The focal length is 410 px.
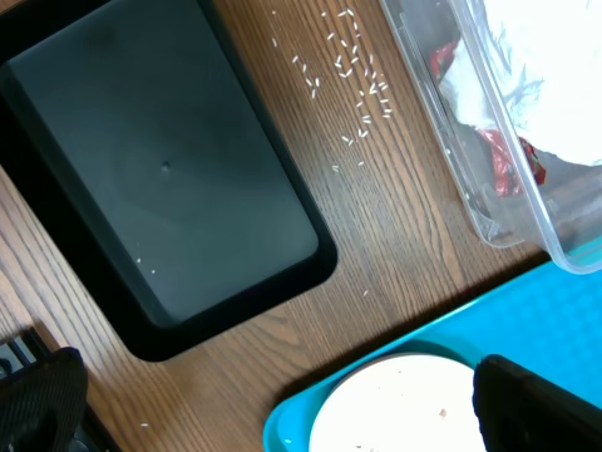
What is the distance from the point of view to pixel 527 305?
382mm

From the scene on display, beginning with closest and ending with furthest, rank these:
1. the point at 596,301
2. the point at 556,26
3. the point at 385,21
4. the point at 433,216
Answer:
1. the point at 556,26
2. the point at 385,21
3. the point at 433,216
4. the point at 596,301

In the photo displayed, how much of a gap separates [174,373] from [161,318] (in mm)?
57

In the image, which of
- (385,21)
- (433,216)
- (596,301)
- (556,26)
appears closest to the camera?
(556,26)

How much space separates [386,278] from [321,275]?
6.2 centimetres

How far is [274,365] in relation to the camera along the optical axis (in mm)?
377

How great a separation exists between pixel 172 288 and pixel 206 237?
5.4 centimetres

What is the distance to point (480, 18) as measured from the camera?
277mm

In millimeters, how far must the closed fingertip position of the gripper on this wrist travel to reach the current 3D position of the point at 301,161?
256

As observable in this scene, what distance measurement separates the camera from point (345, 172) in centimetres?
34.2

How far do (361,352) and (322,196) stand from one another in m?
0.152

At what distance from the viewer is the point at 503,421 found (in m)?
0.086

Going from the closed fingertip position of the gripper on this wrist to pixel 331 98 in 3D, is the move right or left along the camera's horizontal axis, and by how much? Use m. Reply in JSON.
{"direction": "right", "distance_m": 0.029}

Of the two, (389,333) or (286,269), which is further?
(389,333)

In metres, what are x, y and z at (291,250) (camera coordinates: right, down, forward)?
(-0.009, 0.021, 0.351)

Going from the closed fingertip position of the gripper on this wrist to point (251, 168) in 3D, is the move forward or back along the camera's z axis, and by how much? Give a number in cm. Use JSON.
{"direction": "forward", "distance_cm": 23.7}

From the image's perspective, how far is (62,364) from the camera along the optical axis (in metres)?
0.083

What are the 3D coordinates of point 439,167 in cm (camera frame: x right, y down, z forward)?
(11.6, -4.9, 34.9)

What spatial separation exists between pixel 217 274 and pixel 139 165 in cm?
11.1

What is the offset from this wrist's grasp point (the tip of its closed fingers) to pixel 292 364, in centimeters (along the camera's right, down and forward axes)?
(-0.3, 9.5, 28.3)

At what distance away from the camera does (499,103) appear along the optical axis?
0.236m

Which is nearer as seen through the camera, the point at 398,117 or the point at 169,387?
the point at 398,117

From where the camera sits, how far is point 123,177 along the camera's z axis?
32.4cm

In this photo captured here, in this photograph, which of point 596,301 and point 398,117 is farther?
point 596,301

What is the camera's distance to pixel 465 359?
39.1 cm

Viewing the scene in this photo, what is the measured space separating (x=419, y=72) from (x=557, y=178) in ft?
0.496

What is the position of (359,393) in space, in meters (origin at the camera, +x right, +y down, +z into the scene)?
(0.054, 0.156, 0.380)
